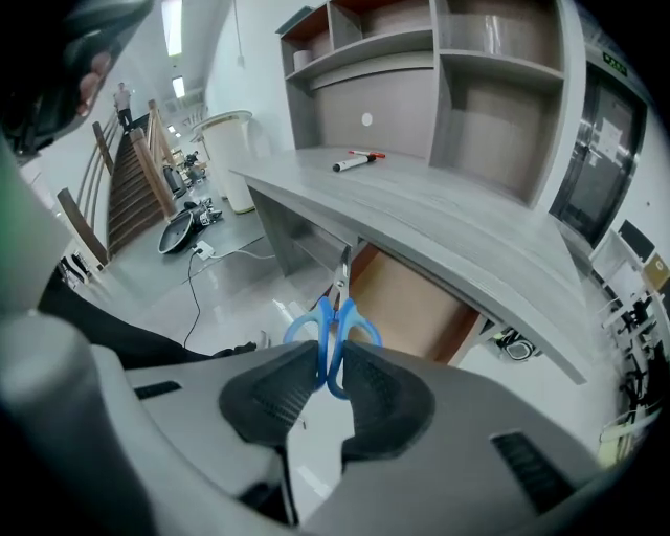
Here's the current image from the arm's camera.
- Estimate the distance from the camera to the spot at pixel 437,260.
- roughly 10.2 cm
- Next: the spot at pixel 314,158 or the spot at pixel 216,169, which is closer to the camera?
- the spot at pixel 314,158
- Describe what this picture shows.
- A gripper holds a pair of scissors in front of a grey desk with shelves and an open drawer, with a staircase and a person in the background.
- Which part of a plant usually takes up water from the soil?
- The roots
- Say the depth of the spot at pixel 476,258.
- roughly 10.0 cm
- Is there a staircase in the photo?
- Yes, there is a staircase in the background on the left.
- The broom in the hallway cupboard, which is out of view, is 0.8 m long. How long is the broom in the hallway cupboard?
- 0.8 m
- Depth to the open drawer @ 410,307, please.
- roughly 22.1 cm
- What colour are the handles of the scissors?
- The handles of the scissors are blue.
